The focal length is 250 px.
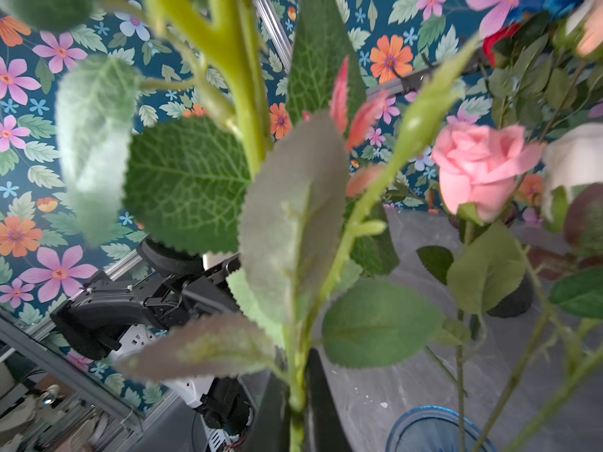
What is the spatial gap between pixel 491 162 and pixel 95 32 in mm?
828

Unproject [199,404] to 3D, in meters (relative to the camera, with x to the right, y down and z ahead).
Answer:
(-0.202, 0.327, 0.494)

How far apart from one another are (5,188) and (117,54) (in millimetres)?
388

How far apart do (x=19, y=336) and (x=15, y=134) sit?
1.483 ft

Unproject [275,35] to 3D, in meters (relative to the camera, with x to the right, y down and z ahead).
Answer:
(-0.088, -0.595, 0.833)

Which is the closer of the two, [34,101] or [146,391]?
[34,101]

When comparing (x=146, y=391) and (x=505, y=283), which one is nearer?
(x=505, y=283)

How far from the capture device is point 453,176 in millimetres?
166

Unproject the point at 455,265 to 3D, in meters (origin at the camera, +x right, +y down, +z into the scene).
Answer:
(0.106, 0.026, 0.182)

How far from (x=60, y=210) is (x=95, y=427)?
0.664m

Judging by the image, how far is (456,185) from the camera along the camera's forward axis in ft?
0.550

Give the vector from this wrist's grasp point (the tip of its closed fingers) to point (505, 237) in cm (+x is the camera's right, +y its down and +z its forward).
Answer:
(13.3, -4.2, 7.1)

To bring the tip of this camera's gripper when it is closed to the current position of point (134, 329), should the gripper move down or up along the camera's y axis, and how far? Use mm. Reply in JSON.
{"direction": "down", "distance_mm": 104}

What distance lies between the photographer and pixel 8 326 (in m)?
0.580

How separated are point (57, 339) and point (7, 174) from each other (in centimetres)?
40.4

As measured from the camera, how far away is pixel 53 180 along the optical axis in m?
0.581

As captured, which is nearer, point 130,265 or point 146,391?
point 130,265

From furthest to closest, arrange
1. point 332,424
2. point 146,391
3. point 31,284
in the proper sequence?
point 146,391
point 31,284
point 332,424

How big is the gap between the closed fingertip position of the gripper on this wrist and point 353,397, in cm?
52.5

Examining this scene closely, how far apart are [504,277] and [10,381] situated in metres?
1.141

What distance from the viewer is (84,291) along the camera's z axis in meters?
0.394

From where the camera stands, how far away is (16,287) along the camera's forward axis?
22.99 inches

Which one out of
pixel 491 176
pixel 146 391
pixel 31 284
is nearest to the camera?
pixel 491 176

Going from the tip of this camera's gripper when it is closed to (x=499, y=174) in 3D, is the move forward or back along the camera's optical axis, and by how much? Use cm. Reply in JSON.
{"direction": "forward", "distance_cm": 5.8}

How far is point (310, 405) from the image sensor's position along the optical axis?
0.069 m

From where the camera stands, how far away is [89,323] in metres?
0.374

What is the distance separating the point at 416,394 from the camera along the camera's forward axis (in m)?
0.483
